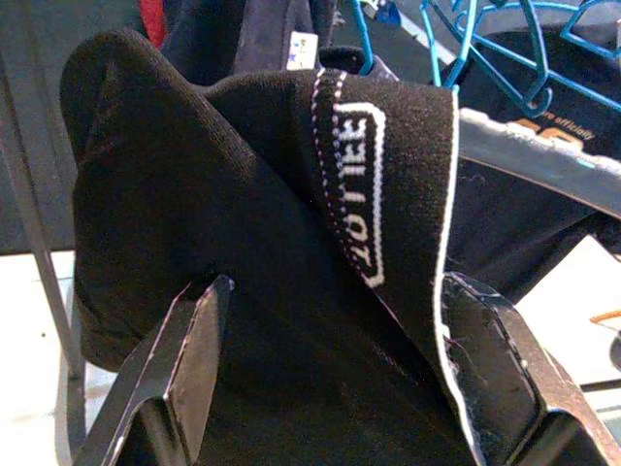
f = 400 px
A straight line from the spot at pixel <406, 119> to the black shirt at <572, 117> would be 67 cm long.
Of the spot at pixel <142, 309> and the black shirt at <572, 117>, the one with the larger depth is the black shirt at <572, 117>.
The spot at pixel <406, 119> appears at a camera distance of 7 cm.
